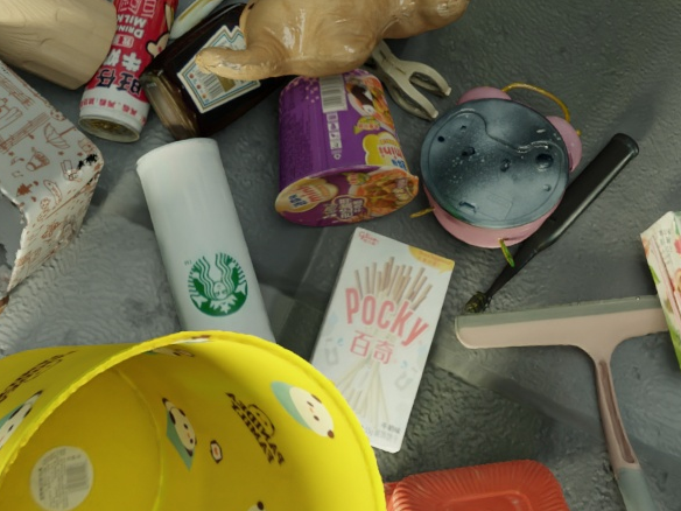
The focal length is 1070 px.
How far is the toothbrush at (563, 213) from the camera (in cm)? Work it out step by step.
Edges: (632, 137), (471, 313)
True size parallel to the image plane ~ 19.6 cm
Size in the image = sqrt((632 - 471)**2 + (313 - 137)**2) = 239 px
Distance = focal length * true size / size in the image = 1070 * 19.6 / 239 = 87.7 cm
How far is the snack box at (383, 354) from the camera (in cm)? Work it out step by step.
Edges: (432, 252), (374, 448)
True size parallel to the image plane ~ 15.9 cm
Size in the image = sqrt((432 - 374)**2 + (448 - 252)**2) = 204 px
Distance = focal length * true size / size in the image = 1070 * 15.9 / 204 = 83.4 cm
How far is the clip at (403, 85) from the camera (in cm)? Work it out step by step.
Edges: (370, 54), (448, 96)
True size parallel to the image plane ~ 7.5 cm
Size in the image = sqrt((448 - 370)**2 + (96 - 54)**2) = 89 px
Distance = focal length * true size / size in the image = 1070 * 7.5 / 89 = 90.2 cm
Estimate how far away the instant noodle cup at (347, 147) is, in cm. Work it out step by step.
Edges: (349, 71), (348, 224)
True size parallel to the image plane ~ 12.1 cm
Size in the image = sqrt((349 - 348)**2 + (224 - 71)**2) = 153 px
Distance = focal length * true size / size in the image = 1070 * 12.1 / 153 = 84.6 cm
